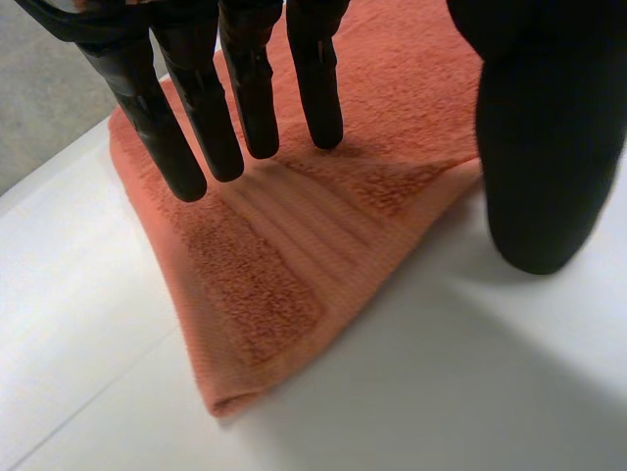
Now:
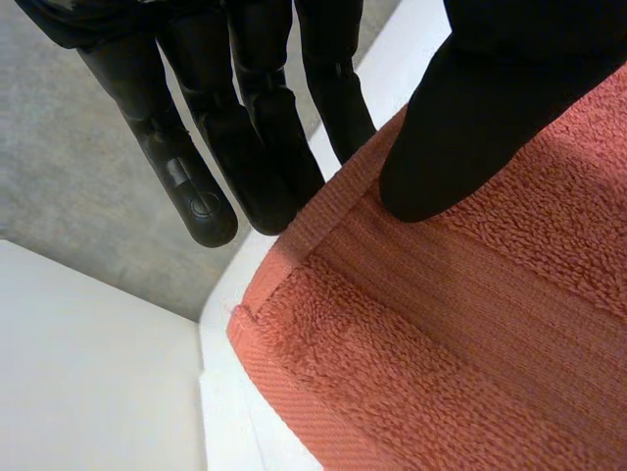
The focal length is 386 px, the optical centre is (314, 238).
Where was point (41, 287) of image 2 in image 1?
out of view
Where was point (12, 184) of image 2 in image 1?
out of view
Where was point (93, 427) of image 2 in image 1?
out of view
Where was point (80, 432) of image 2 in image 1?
out of view
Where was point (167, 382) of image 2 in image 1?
out of view
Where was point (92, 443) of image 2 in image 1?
out of view
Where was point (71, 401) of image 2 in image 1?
out of view
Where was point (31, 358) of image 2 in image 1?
out of view
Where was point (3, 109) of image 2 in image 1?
out of view
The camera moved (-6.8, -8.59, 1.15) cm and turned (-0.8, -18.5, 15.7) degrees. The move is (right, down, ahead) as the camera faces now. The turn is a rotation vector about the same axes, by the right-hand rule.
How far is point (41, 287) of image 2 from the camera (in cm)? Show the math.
Same point in image 1: out of view, so can't triangulate
Depth ~ 47.1 cm
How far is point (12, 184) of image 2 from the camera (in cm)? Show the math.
Same point in image 1: out of view, so can't triangulate
Depth ~ 51.6 cm
